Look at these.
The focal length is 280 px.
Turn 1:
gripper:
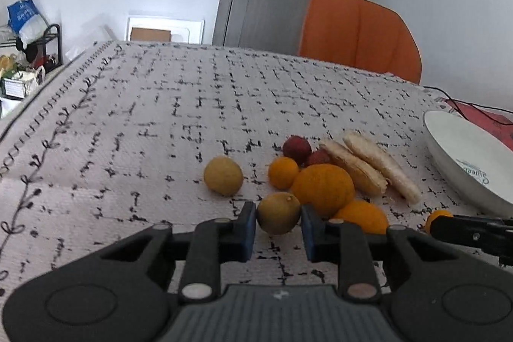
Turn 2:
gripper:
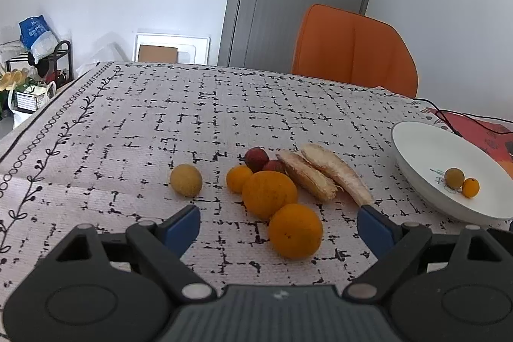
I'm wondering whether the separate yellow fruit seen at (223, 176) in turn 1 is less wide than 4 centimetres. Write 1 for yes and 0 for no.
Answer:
1
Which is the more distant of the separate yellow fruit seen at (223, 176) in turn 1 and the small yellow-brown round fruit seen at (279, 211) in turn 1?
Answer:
the separate yellow fruit
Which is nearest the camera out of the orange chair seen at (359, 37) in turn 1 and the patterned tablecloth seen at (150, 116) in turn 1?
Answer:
the patterned tablecloth
